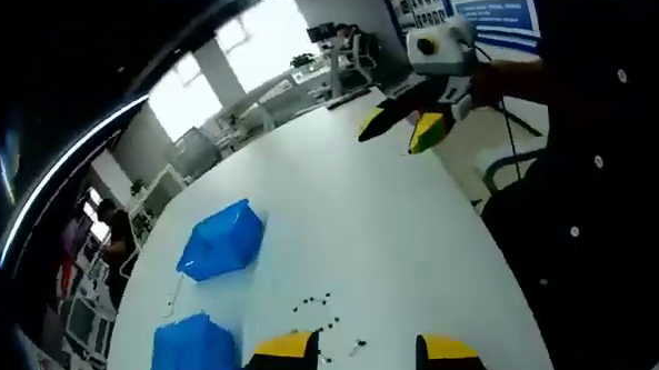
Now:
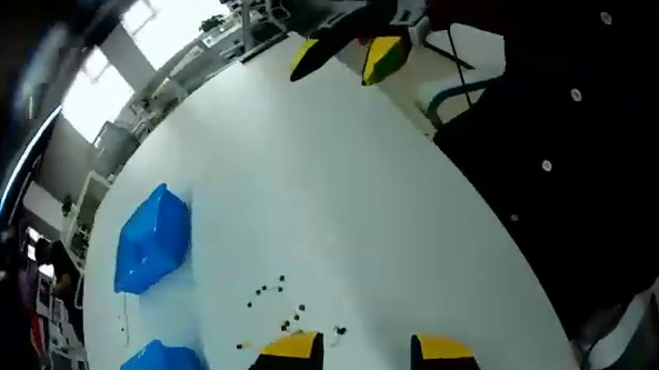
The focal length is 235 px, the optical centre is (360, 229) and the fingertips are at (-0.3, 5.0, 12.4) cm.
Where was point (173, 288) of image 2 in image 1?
[233, 283]
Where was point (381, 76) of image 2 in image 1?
[425, 147]
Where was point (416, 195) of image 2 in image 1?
[447, 244]
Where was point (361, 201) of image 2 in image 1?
[404, 245]
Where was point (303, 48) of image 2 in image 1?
[371, 115]
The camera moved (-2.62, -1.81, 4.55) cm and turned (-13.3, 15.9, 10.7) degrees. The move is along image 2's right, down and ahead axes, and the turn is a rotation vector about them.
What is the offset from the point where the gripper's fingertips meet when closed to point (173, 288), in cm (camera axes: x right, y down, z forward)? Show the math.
In image 1: (233, 283)
Lens distortion: too large to triangulate
Estimated depth ≈ 23.2 cm
Right of the camera ≈ -24.8 cm
Down from the camera ≈ 7.8 cm
From the fingertips = (right, down, depth) - fingertips = (-24.8, 7.8, 23.2) - (-0.3, 5.0, 12.4) = (-24.5, 2.8, 10.8) cm
Would closing now pinch that exact spot? no
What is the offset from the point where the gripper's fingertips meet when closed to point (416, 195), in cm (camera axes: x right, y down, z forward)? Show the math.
In image 1: (447, 244)
Lens distortion: too large to triangulate
Estimated depth ≈ 20.6 cm
Right of the camera ≈ 5.0 cm
Down from the camera ≈ -3.1 cm
From the fingertips = (right, down, depth) - fingertips = (5.0, -3.1, 20.6) - (-0.3, 5.0, 12.4) = (5.3, -8.1, 8.2) cm
Would closing now pinch that exact spot? no
